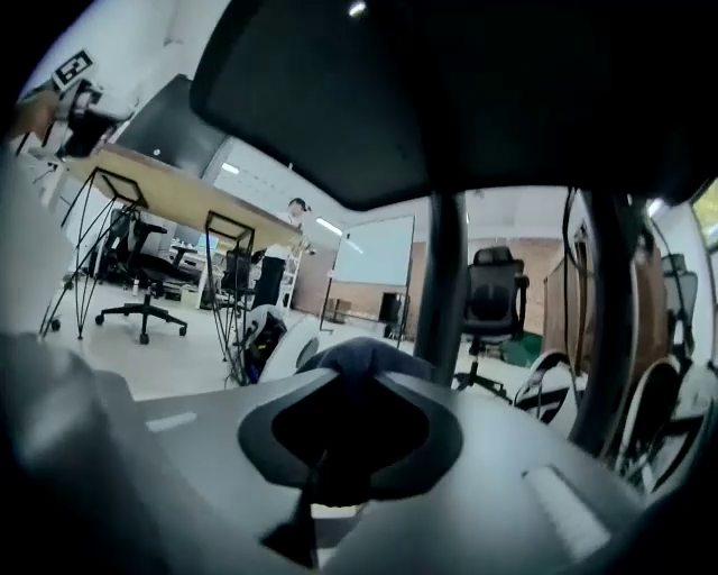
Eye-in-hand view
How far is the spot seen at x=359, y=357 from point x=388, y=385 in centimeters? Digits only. 2.7
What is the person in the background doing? Standing by a wooden-topped table
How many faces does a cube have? Six faces
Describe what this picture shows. A wide-angle view of a bright workspace with a wooden-topped table on thin black legs, office chairs, a whiteboard on a stand and someone standing in the background, framed by dark equipment up close.
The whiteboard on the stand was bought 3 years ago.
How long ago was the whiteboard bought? 3 years ago
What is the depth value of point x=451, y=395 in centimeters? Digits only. 6.3
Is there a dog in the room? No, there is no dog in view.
